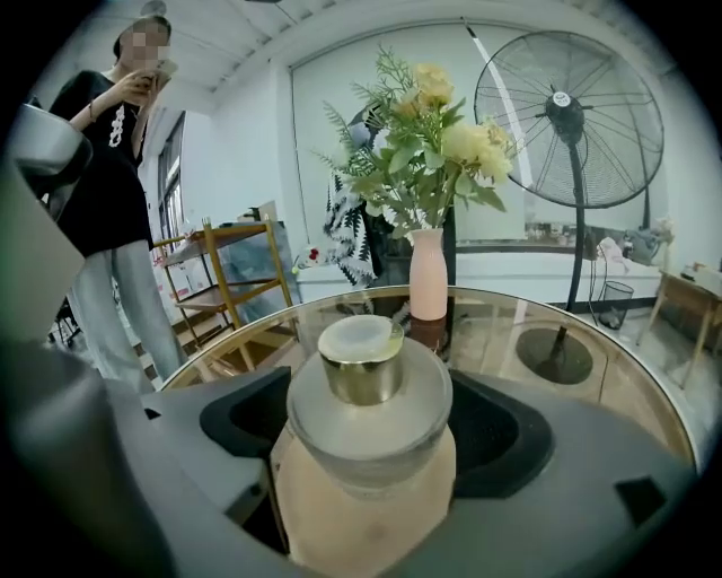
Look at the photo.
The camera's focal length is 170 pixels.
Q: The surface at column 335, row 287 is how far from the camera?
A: About 1273 millimeters.
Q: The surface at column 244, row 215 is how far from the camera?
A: About 1100 millimeters.
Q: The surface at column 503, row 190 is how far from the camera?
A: About 816 millimeters.
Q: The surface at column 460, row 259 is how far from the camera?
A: About 1034 millimeters.
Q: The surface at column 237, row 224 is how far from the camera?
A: About 838 millimeters.
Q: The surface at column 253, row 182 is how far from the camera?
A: About 1200 millimeters.
